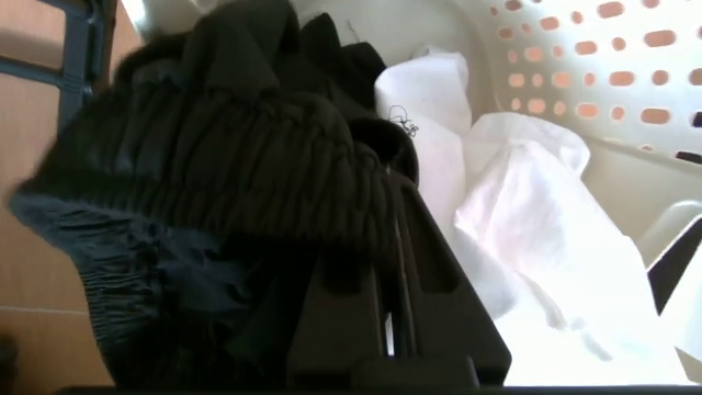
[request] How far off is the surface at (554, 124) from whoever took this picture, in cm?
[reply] Approx. 35.8 centimetres.
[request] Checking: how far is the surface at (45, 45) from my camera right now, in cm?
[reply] Approx. 40.2 centimetres.
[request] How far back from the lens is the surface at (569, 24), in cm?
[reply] Approx. 34.7 centimetres.
